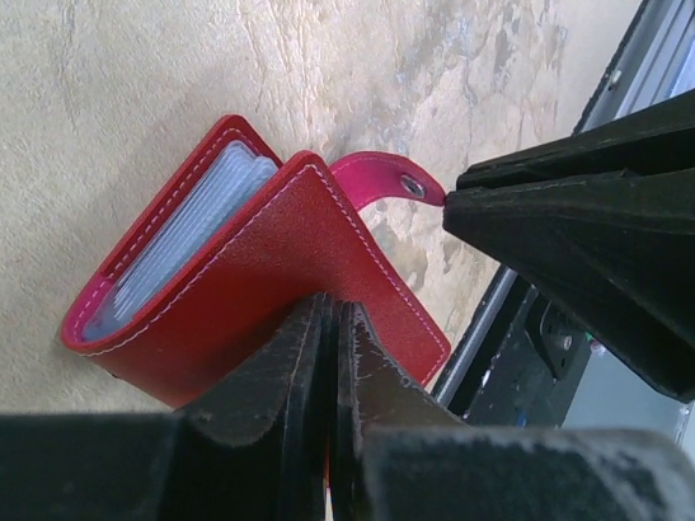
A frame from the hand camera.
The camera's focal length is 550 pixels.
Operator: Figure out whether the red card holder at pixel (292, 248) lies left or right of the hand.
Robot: Left
